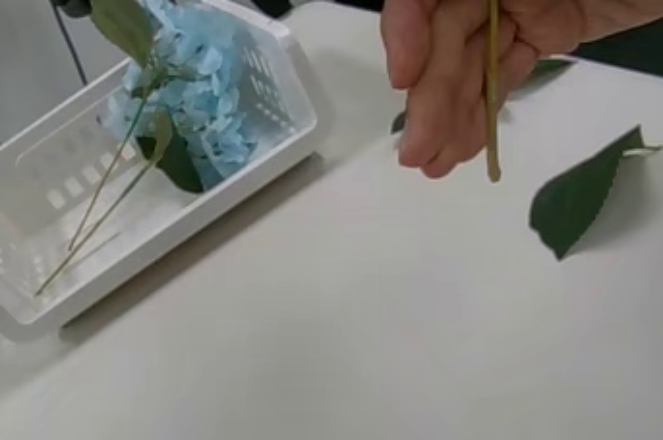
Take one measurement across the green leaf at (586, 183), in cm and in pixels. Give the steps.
Actual size ≈ 8.8 cm
Edge pixels: (541, 236), (635, 128)
Size in the image = √((635 - 541)² + (236 - 128)²) = 143 px
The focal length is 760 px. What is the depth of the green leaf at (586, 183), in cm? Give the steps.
Distance = focal length · actual size / size in the image = 760 · 8.8 / 143 = 46.8 cm
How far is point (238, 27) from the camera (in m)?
0.751
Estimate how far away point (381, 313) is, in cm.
52.7
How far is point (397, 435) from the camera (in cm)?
44.5
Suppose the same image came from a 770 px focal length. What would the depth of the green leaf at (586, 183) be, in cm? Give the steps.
Distance = focal length · actual size / size in the image = 770 · 8.8 / 143 = 47.4 cm
